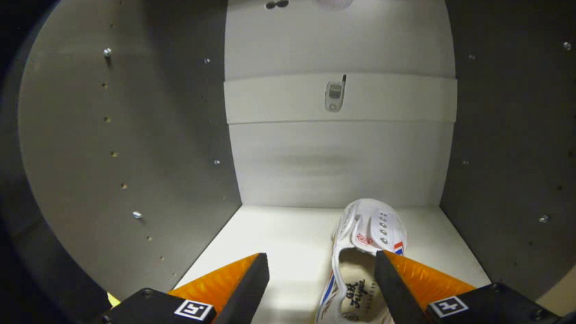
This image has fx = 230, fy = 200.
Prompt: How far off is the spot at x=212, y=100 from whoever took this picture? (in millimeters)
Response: 305

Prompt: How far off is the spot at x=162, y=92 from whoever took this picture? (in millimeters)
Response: 205

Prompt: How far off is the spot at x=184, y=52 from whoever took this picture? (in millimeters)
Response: 225

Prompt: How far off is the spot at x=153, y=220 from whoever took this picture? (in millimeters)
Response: 195

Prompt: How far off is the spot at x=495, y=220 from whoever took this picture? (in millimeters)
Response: 163

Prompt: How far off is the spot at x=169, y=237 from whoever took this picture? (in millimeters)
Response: 215

